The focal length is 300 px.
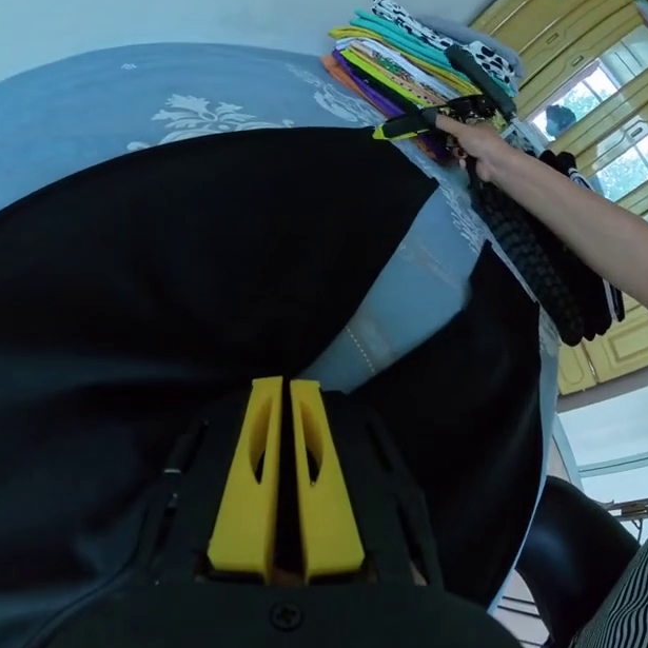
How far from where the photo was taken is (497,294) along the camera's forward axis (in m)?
0.24

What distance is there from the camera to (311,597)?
4.0cm

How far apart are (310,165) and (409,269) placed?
0.10 m

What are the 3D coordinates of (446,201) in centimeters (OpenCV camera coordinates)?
(12.8, -13.2, 29.3)

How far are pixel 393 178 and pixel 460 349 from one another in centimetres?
16.1

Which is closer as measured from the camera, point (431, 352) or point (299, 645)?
point (299, 645)

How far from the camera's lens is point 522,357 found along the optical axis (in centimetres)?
21.5

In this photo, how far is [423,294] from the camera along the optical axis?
0.18 metres

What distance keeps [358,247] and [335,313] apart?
54mm

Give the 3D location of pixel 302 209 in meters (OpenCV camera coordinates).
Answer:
(-0.011, -0.068, 0.172)

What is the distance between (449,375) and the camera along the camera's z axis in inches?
6.38

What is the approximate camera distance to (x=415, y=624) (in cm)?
3.5

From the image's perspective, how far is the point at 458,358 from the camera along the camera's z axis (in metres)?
0.17

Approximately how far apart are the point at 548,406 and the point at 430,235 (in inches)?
6.81

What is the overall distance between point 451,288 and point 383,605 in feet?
0.66

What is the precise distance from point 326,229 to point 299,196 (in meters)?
0.03

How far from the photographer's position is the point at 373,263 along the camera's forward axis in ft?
0.58

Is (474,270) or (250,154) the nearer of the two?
(250,154)

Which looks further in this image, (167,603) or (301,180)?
(301,180)

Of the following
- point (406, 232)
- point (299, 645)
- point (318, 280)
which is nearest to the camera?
point (299, 645)

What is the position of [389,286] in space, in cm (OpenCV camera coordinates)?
(3.8, -2.3, 17.3)

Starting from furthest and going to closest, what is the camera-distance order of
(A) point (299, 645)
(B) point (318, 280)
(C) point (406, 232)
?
(C) point (406, 232)
(B) point (318, 280)
(A) point (299, 645)

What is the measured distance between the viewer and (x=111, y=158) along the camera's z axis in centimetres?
12.9
